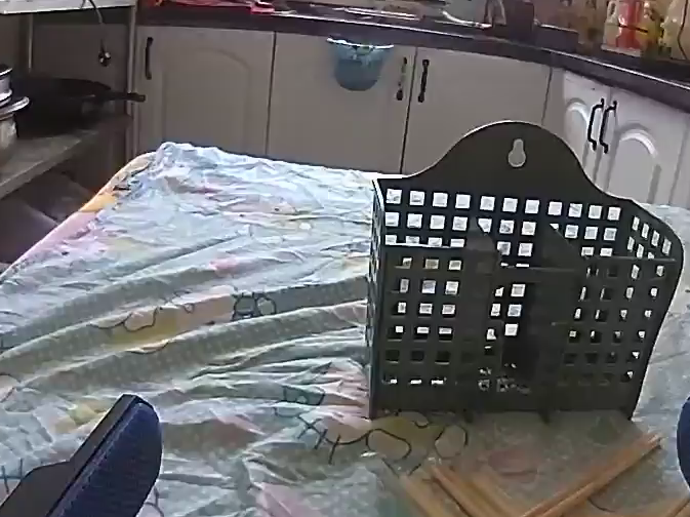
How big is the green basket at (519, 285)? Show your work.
Physical span ≈ 17.7 cm
Edge pixels: (523, 412), (524, 123)
Span in pixels = √((524 - 523)² + (412 - 123)²) = 289 px
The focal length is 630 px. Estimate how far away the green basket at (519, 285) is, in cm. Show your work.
Distance = focal length · physical span / span in pixels = 630 · 17.7 / 289 = 38.6 cm
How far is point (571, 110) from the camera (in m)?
1.676
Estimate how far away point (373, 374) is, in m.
0.347
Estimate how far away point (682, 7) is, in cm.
189.0
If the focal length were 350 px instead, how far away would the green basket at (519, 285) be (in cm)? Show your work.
Distance = focal length · physical span / span in pixels = 350 · 17.7 / 289 = 21.4 cm
